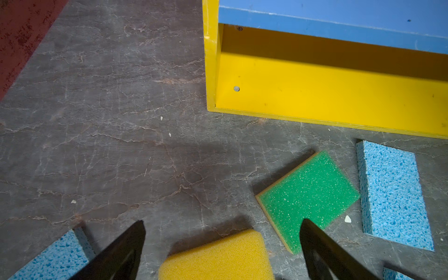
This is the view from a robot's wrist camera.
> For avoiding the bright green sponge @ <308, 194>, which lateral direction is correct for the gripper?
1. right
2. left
2. left
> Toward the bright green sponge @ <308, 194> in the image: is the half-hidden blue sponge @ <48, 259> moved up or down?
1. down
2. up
2. up
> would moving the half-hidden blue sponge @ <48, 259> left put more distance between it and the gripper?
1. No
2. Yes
2. Yes
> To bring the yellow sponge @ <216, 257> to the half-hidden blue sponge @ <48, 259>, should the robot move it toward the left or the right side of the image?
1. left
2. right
1. left
